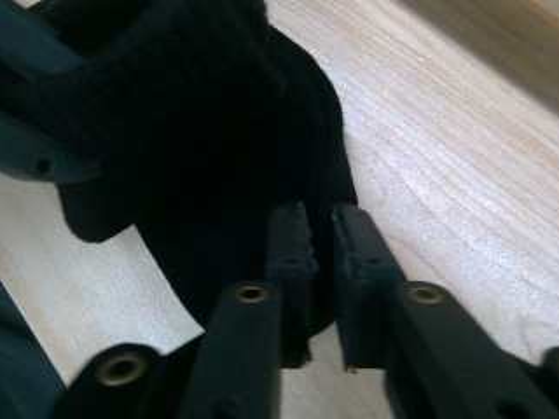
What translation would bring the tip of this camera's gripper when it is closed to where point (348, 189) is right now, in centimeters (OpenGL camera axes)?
(1.1, 1.3, -0.7)

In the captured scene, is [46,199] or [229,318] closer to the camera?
[229,318]

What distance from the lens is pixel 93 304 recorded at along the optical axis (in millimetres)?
146

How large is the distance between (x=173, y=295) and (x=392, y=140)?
9.4 centimetres

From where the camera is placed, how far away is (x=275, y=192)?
11.7 centimetres

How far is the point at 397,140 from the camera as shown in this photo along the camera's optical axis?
0.126m

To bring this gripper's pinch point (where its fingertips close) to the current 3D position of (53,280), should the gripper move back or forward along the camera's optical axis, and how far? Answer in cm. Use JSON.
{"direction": "forward", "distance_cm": 4.1}

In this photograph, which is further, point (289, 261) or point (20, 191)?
point (20, 191)

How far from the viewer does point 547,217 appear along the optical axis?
0.367ft

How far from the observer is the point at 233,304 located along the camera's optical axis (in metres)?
0.059

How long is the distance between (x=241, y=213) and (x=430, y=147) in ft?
0.214

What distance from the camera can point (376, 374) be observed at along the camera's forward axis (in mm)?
117

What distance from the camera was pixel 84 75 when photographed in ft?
0.257

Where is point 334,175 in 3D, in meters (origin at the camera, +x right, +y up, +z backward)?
(0.016, 0.010, -0.111)

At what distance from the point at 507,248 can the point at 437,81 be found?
0.192ft

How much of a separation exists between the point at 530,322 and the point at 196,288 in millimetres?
101

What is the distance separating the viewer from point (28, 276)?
0.513 ft

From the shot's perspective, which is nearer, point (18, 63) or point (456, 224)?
point (18, 63)

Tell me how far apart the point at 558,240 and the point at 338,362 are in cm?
7.6

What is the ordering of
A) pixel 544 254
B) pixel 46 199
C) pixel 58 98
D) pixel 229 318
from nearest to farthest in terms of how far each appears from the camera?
pixel 229 318
pixel 58 98
pixel 544 254
pixel 46 199

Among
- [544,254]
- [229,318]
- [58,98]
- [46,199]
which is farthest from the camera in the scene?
[46,199]

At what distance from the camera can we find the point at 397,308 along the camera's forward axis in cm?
6.1

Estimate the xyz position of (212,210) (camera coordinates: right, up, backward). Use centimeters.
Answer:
(-2.2, 0.0, -12.3)

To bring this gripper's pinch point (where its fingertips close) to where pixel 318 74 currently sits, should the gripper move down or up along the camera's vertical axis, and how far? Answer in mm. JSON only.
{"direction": "up", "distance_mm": 52}

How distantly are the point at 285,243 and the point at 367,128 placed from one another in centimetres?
7.2

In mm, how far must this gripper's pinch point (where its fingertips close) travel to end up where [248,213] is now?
22

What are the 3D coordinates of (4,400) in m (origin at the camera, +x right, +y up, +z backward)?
(-0.142, -0.099, -0.196)
